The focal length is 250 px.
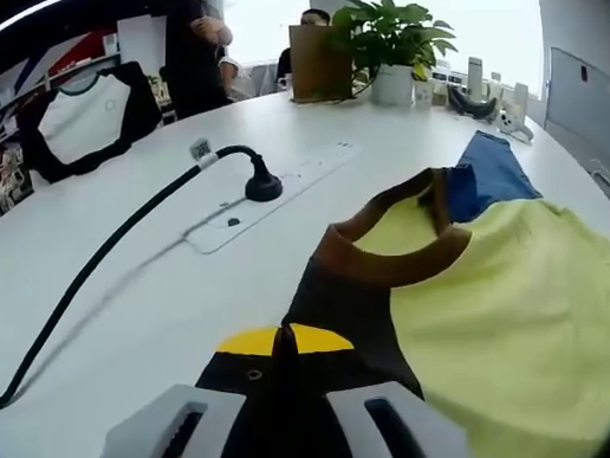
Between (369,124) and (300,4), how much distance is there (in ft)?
9.344

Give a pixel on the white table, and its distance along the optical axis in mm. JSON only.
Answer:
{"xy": [136, 289], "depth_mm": 147}

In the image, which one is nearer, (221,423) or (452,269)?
(221,423)

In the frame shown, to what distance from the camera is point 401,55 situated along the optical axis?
0.551 m

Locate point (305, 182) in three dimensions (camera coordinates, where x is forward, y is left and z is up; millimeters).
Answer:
(262, -1, 49)

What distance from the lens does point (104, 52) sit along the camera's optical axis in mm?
2289

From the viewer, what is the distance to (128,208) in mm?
239

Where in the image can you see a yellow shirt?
(516, 336)

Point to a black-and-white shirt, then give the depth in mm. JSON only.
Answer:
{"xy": [84, 123], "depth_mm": 447}

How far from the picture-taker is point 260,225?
20.4 cm

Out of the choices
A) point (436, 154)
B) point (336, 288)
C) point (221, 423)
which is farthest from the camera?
point (436, 154)

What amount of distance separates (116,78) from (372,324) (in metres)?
0.879

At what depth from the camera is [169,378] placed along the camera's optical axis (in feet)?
0.328

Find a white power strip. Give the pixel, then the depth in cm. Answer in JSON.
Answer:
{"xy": [297, 180], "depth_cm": 26.7}

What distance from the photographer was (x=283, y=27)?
2343 mm

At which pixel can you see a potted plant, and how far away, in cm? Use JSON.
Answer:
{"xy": [391, 40], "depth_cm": 51.9}

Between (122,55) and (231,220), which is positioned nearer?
(231,220)

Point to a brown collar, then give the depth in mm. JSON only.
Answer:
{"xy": [397, 266], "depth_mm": 146}

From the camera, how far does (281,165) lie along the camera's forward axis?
304 millimetres

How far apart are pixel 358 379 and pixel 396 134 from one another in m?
0.426

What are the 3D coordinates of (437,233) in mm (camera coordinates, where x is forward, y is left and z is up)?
(174, -104, -5)

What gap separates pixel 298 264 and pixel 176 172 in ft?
0.816

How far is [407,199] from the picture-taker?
204 millimetres
